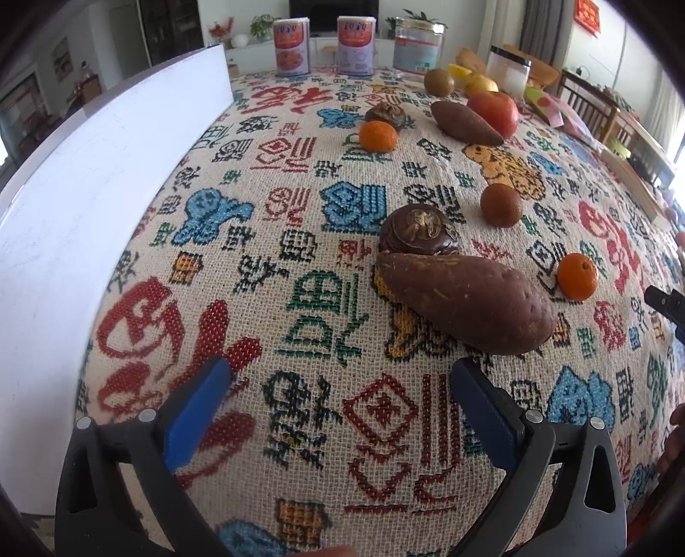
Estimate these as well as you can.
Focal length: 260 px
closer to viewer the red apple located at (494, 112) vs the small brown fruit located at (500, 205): the small brown fruit
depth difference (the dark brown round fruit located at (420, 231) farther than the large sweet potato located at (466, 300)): 2.7 cm
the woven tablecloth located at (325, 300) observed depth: 13.0 cm
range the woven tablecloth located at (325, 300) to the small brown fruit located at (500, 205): 12.7 cm
